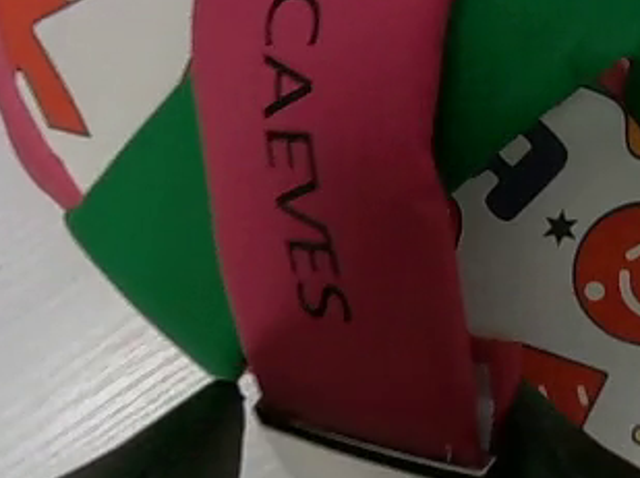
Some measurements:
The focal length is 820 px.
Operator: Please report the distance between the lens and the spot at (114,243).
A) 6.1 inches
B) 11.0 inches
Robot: A
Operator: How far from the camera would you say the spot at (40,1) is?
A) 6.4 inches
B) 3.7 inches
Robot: A
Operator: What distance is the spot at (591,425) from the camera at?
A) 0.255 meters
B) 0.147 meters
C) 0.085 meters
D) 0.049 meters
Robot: B
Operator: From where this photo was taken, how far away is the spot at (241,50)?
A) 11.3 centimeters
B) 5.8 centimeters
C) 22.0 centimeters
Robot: A
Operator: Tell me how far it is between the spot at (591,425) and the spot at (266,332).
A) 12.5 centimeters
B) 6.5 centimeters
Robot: B
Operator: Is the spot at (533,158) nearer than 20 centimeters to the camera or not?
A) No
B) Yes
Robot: B
